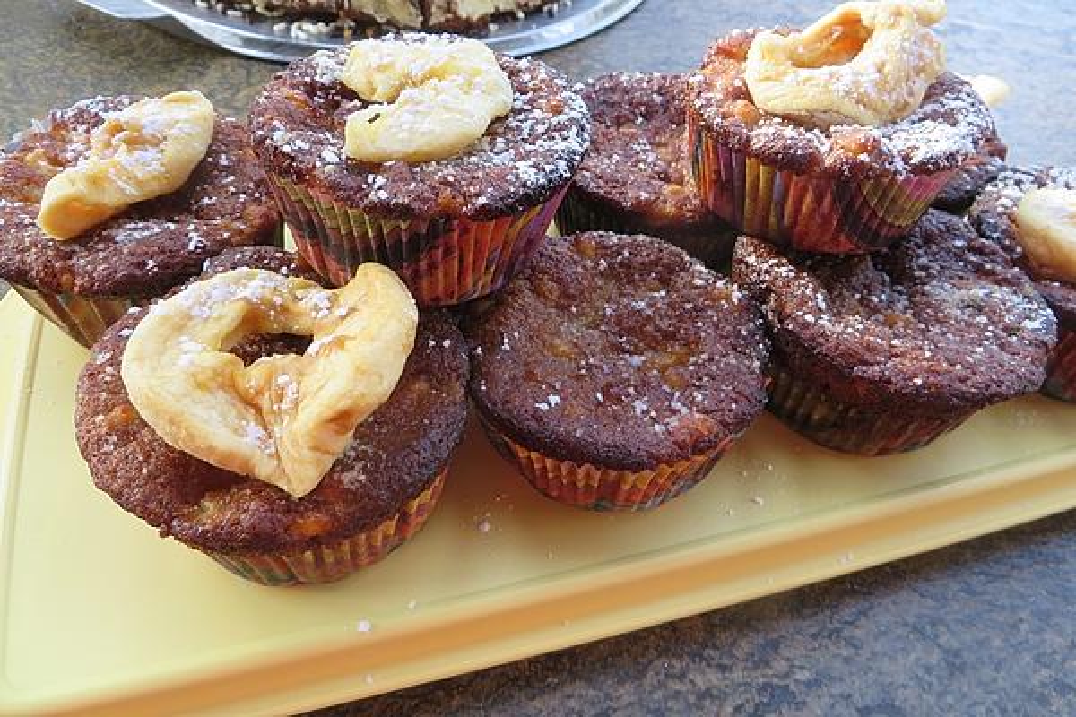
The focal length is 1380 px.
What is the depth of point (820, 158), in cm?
30.5
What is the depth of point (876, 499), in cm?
30.9
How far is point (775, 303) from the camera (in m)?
0.312
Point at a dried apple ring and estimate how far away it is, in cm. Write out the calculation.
Pixel: (271, 389)
Opposite edges: (131, 397), (411, 339)
Span in the image = √((411 − 131)² + (397 − 339)²) = 286 px
Real span ≈ 5.4 cm
Distance = focal length × real span / span in the image = 1380 × 5.4 / 286 = 26.1 cm
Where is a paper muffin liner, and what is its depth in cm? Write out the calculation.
Pixel: (415, 246)
Opposite edges: (293, 232), (529, 257)
Span in the image = √((529 − 293)² + (257 − 232)²) = 237 px
Real span ≈ 5.1 cm
Distance = focal length × real span / span in the image = 1380 × 5.1 / 237 = 29.7 cm
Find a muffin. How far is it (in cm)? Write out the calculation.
Pixel: (262, 509)
Opposite edges: (86, 459), (449, 456)
Span in the image = √((449 − 86)² + (459 − 456)²) = 363 px
Real span ≈ 7.0 cm
Distance = focal length × real span / span in the image = 1380 × 7.0 / 363 = 26.6 cm
